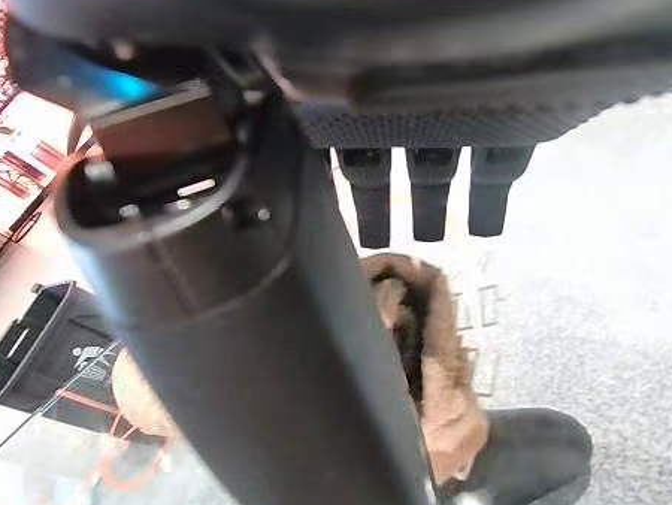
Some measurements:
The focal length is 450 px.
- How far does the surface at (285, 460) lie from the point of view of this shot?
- 66 mm
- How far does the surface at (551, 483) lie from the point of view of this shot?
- 443 mm
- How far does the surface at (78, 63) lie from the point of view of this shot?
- 57 mm
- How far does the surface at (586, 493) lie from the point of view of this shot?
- 432 mm
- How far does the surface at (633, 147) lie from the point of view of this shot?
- 611 mm
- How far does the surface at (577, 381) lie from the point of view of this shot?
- 496 mm
